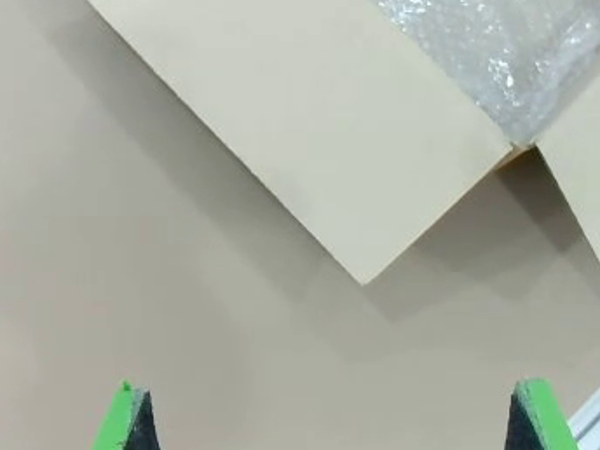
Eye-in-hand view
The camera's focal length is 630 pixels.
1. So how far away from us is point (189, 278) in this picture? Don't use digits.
forty-four centimetres
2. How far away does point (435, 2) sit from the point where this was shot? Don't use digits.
forty-seven centimetres
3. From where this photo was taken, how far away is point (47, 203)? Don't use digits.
forty-five centimetres
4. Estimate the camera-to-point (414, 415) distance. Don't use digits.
forty-four centimetres
